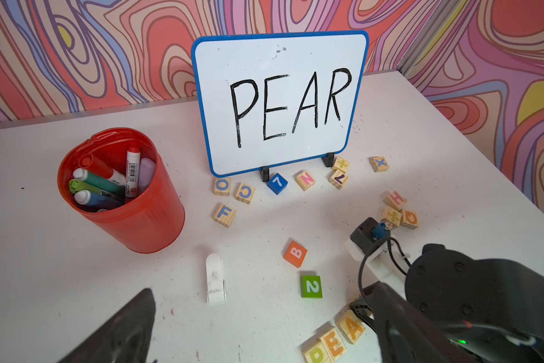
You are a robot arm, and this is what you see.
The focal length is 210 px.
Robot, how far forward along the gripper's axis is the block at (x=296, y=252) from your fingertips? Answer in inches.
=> About 7.9 in, forward only.
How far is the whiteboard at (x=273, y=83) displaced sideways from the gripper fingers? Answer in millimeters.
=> From here, 32 mm to the right.
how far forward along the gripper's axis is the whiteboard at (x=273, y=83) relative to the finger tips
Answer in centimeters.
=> 31.5 cm forward.
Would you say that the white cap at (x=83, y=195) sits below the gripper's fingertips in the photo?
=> No.
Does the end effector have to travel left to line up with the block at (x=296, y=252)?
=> no
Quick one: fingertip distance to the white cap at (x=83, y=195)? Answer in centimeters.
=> It measures 23.3 cm.
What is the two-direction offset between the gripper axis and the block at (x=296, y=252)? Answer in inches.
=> The sideways and vertical offset from the gripper's axis to the block at (x=296, y=252) is 2.8 in to the right and 6.6 in down.
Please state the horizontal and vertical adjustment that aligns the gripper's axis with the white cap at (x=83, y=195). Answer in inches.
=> Move 7.4 in to the left and 1.0 in down.
